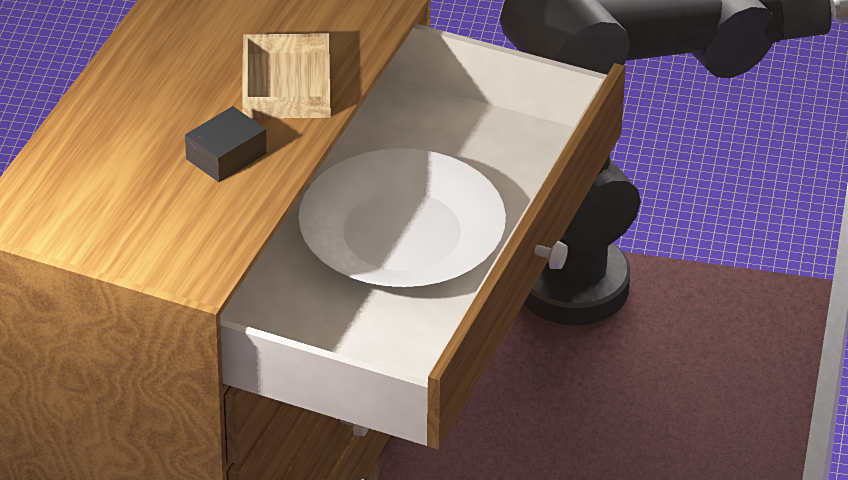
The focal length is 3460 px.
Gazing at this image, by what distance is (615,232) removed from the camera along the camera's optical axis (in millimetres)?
3878

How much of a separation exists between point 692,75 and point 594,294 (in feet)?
5.496

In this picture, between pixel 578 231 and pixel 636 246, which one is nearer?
pixel 578 231

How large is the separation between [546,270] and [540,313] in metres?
0.049

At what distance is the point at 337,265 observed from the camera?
335.4 centimetres

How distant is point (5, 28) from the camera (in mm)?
5627

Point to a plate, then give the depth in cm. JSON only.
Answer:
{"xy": [402, 217], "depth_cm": 343.1}

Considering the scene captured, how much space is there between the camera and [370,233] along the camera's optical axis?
11.197 feet

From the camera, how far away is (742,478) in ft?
12.359

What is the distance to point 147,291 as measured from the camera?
3.206m

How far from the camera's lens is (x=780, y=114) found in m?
5.486

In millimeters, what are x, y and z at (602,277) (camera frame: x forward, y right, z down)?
(3949, 203, 43)

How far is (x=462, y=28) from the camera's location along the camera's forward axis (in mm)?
5639

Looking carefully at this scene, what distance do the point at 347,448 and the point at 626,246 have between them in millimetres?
1659

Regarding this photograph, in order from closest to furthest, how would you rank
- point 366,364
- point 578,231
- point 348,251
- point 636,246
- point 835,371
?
point 366,364 → point 348,251 → point 835,371 → point 578,231 → point 636,246

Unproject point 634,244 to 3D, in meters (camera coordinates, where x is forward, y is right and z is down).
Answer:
(5.256, 0.319, 0.007)

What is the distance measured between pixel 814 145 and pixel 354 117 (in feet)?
6.569

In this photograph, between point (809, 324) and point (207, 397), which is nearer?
point (207, 397)
